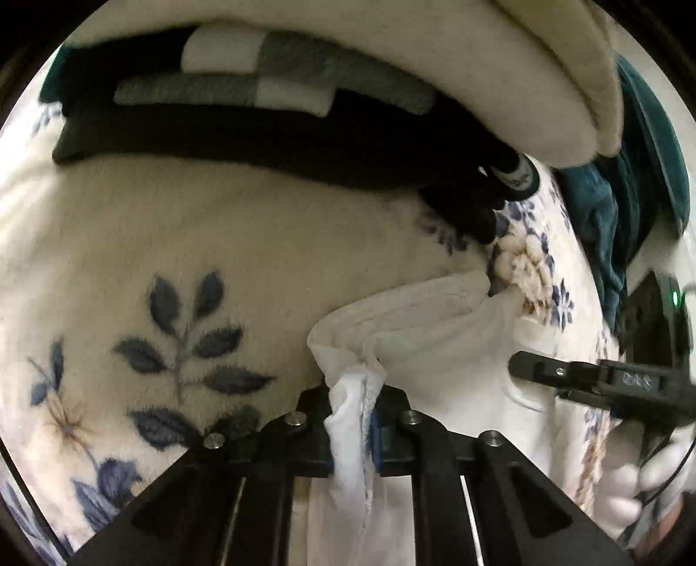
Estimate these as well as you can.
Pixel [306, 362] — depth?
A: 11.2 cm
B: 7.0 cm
A
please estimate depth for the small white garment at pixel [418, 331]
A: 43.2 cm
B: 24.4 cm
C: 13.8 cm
C
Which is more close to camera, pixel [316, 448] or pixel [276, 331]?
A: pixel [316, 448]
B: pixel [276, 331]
A
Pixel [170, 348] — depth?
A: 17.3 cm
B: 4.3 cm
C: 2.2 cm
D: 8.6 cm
D
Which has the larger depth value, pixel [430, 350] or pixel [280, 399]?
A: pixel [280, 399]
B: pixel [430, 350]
B
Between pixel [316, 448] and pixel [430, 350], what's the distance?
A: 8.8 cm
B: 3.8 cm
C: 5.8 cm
A
